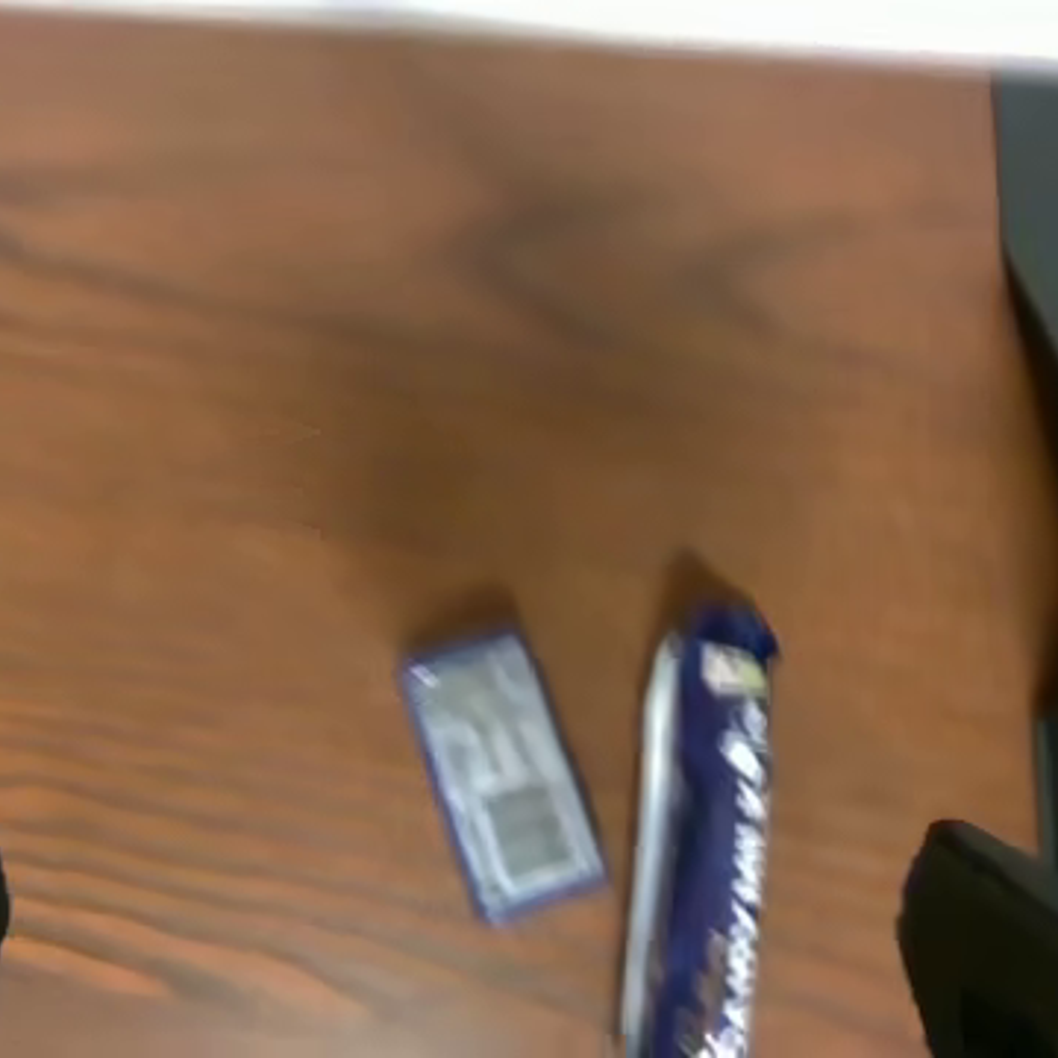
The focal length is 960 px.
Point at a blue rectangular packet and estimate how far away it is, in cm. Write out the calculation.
Location: (695, 906)
Edge pixels: (639, 826), (764, 836)
Span in pixels = sqrt((764 - 639)**2 + (836 - 826)**2) = 125 px
True span ~ 3.7 cm
Distance = focal length * true span / span in pixels = 960 * 3.7 / 125 = 28.4 cm
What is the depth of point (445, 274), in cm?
34.0
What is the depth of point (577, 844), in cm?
26.6
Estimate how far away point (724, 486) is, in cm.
31.7
